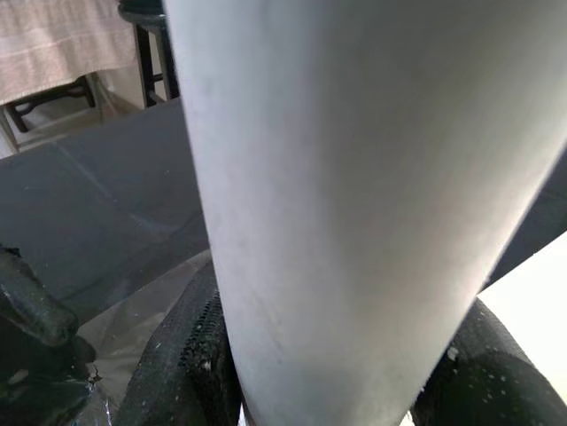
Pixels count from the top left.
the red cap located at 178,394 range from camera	no red cap visible
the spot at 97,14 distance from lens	36.9 inches
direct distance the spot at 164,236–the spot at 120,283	1.6 inches
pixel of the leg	355,195
